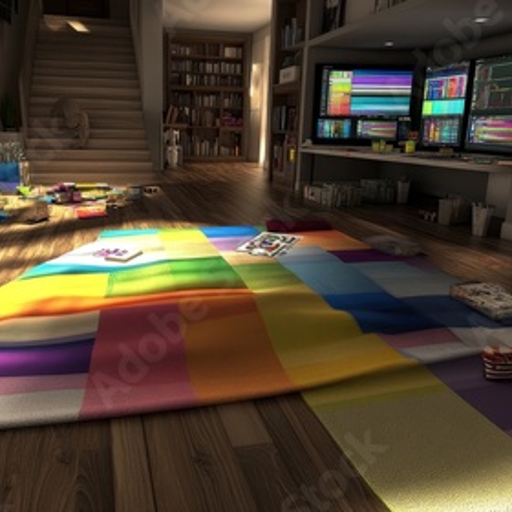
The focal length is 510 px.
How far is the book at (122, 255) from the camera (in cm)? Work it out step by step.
Endpoints: (96, 253), (142, 253)
Real size ≈ 23.9 cm
Size in pixels = 142 - 96 = 46 px
Depth = focal length × real size / size in pixels = 510 × 23.9 / 46 = 265.0 cm
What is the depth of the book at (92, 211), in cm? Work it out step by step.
Endpoints: (74, 211), (107, 207)
Real size ≈ 25.1 cm
Size in pixels = √((107 - 74)² + (211 - 207)²) = 33 px
Depth = focal length × real size / size in pixels = 510 × 25.1 / 33 = 387.9 cm
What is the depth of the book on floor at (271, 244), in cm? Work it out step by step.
Endpoints: (236, 248), (299, 237)
Real size ≈ 34.7 cm
Size in pixels = √((299 - 236)² + (248 - 237)²) = 64 px
Depth = focal length × real size / size in pixels = 510 × 34.7 / 64 = 276.5 cm
